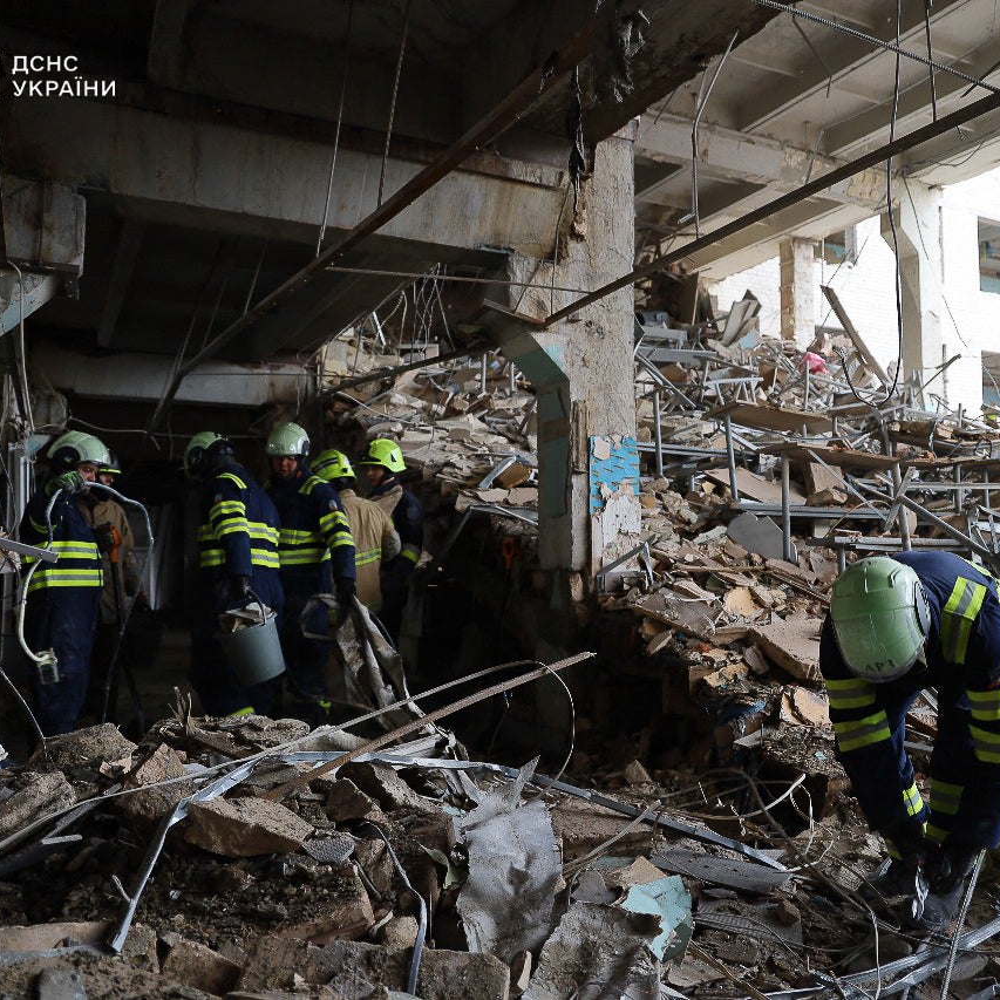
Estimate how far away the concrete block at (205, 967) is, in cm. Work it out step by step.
Opposite edges: (165, 954), (239, 980)
Physical size: about 19.6 cm
Apparent size = sqrt((239 - 165)^2 + (980 - 954)^2) = 78 px
Focal length: about 1010 px
Depth = focal length * physical size / apparent size = 1010 * 19.6 / 78 = 253.8 cm
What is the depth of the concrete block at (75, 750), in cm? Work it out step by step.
Opposite edges: (27, 769), (128, 738)
Physical size: about 37.4 cm
Apparent size = sqrt((128 - 27)^2 + (769 - 738)^2) = 106 px
Depth = focal length * physical size / apparent size = 1010 * 37.4 / 106 = 356.4 cm
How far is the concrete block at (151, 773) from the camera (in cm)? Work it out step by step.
Opposite edges: (122, 814), (184, 755)
Physical size: about 26.0 cm
Apparent size = sqrt((184 - 122)^2 + (814 - 755)^2) = 86 px
Depth = focal length * physical size / apparent size = 1010 * 26.0 / 86 = 305.3 cm
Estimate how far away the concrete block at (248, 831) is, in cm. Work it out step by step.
Opposite edges: (184, 832), (313, 829)
Physical size: about 37.7 cm
Apparent size = sqrt((313 - 184)^2 + (832 - 829)^2) = 129 px
Depth = focal length * physical size / apparent size = 1010 * 37.7 / 129 = 295.2 cm
